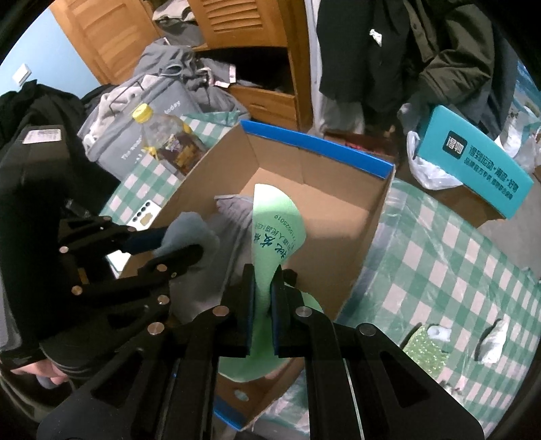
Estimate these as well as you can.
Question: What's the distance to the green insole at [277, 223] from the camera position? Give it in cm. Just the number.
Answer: 12.8

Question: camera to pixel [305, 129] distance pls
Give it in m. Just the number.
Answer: 0.828

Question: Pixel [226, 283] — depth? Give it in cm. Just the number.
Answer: 26.1

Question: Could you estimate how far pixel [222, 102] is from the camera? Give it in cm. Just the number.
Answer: 79.9

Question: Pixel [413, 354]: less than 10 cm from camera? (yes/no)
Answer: No.

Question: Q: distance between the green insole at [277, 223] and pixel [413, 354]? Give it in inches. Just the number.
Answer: 10.6

